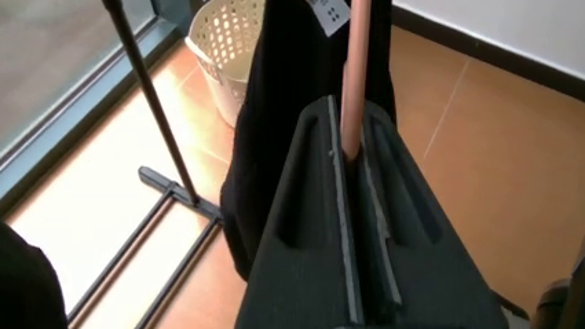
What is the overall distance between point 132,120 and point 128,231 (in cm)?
37.7

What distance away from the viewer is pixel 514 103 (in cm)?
147.0

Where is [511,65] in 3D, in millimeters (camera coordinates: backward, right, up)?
(-1508, 769, 348)

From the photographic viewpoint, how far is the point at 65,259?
121.8cm

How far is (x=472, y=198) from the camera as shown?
1302mm

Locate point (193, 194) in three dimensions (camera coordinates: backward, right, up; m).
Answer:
(-1.216, -0.265, -0.079)

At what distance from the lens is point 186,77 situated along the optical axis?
59.93 inches

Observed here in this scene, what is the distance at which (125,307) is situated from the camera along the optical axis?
1.15 metres

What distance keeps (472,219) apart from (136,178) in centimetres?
98.4

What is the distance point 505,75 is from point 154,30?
1.25 metres

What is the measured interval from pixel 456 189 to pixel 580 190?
1.252ft

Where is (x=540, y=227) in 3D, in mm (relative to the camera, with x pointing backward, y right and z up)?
(-1255, 709, -181)

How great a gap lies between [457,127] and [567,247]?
467 mm

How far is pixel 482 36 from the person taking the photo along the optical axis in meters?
1.51

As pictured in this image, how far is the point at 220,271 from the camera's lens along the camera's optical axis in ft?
3.94

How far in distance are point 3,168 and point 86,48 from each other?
0.42 meters

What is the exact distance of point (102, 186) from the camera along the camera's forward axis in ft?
4.33

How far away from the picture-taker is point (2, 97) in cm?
123.5

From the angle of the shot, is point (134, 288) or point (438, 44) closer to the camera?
point (134, 288)
